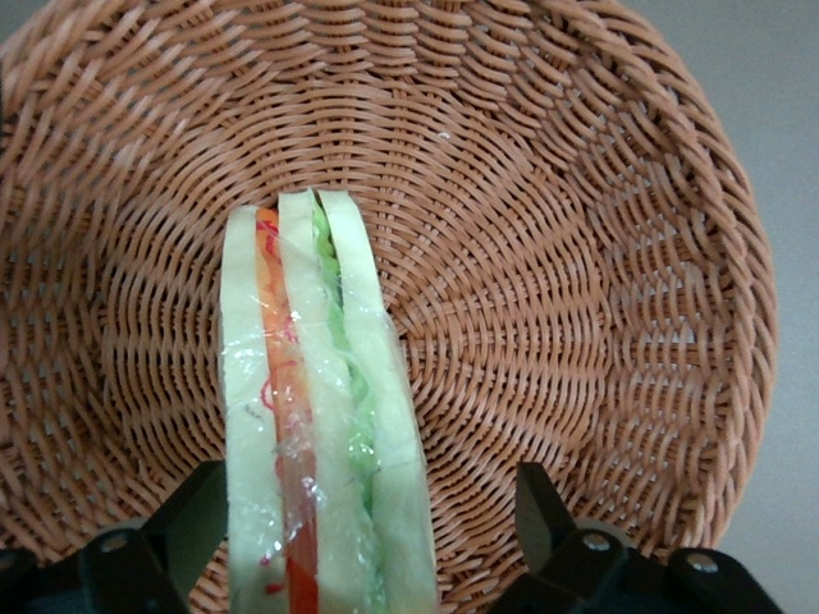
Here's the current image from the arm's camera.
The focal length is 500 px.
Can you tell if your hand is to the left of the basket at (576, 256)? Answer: yep
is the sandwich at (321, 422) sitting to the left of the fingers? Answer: yep
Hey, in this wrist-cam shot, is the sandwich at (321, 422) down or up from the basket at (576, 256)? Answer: down
